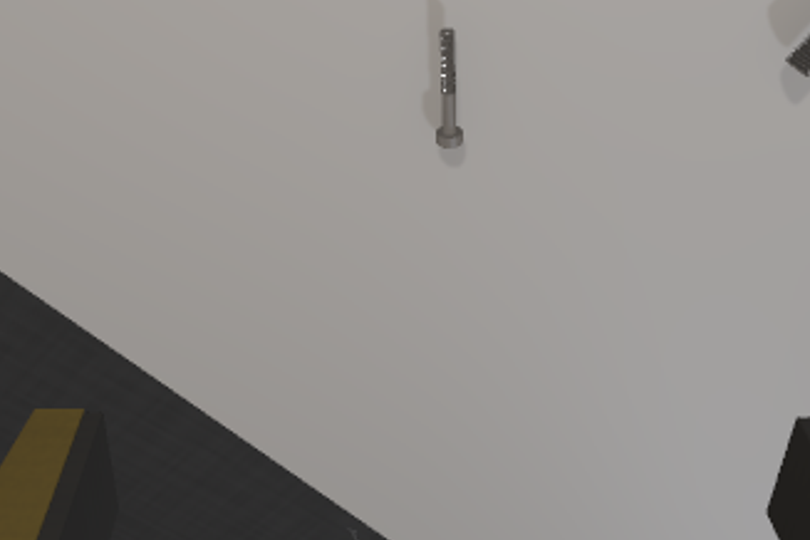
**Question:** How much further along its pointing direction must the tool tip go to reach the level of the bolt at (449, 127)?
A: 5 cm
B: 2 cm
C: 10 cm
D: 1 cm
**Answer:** C

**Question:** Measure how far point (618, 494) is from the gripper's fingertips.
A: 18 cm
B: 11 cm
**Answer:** A

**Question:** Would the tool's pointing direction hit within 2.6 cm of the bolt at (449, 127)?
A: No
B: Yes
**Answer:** B

